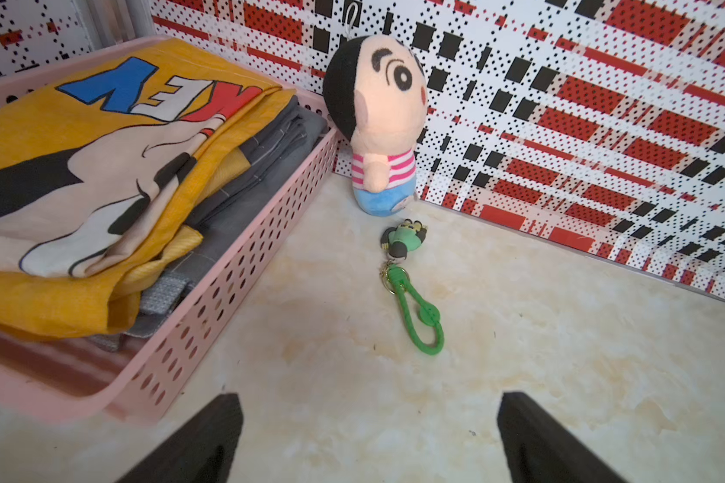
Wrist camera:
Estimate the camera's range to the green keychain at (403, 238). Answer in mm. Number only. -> 327
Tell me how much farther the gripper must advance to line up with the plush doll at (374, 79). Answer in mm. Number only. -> 225
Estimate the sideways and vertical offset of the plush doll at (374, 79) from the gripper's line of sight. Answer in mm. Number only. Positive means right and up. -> 5, 92
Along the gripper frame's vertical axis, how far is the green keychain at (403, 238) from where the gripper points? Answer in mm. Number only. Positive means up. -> -55
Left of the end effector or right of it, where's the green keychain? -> right
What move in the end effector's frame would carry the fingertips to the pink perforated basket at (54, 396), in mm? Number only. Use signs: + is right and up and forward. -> -135, -23, 21
